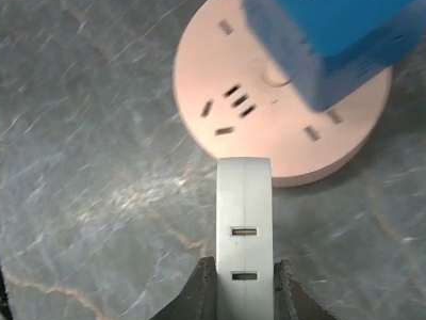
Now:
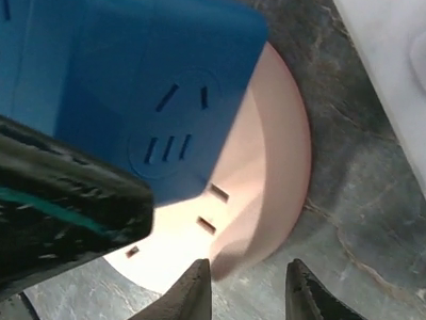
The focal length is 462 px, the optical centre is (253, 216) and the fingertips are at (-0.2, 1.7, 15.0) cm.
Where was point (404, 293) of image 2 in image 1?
[395, 237]
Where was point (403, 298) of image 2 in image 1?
[394, 240]
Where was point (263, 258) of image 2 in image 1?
[299, 187]
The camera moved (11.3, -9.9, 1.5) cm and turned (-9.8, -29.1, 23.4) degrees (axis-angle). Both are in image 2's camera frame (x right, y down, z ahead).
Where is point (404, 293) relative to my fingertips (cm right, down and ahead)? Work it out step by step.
Same point in image 1: (395, 237)
Lens distortion: small
With the camera's turn undone = (395, 237) rotated by (9.8, 29.1, -23.4) degrees = (709, 7)
Shift in x = 709 - 404 = 305 px
Pixels from centre = 709 - 253 = 456 px
Depth = (focal length * move right - pixels from centre * move ahead) / shift = (462 * 11.3 - 456 * 1.5) / 305 = (5220.6 - 684) / 305 = 4536.6 / 305 = 14.9 cm
Right of the camera = (x - centre x) * depth / focal length = (404 - 253) * 14.9 / 462 = 4.9 cm
Down from the camera = (y - centre y) * depth / focal length = (293 - 216) * 14.9 / 462 = 2.5 cm
From the fingertips = (right, down, depth) - fingertips = (4.9, 2.5, 14.9) - (-0.2, 1.7, 15.0) = (5.1, 0.8, -0.1) cm
Would the fingertips close on that exact spot? no
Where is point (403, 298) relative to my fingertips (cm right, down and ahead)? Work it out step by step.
Same point in image 1: (394, 240)
Lens distortion: small
With the camera's turn undone = (394, 240) rotated by (9.8, 29.1, -23.4) degrees = (709, 12)
Shift in x = 709 - 403 = 306 px
Pixels from centre = 709 - 253 = 456 px
Depth = (focal length * move right - pixels from centre * move ahead) / shift = (462 * 11.3 - 456 * 1.5) / 306 = (5220.6 - 684) / 306 = 4536.6 / 306 = 14.8 cm
Right of the camera = (x - centre x) * depth / focal length = (403 - 253) * 14.8 / 462 = 4.8 cm
Down from the camera = (y - centre y) * depth / focal length = (298 - 216) * 14.8 / 462 = 2.6 cm
From the fingertips = (right, down, depth) - fingertips = (4.8, 2.6, 14.8) - (-0.2, 1.7, 15.0) = (5.0, 0.9, -0.2) cm
Would the fingertips close on that exact spot? maybe
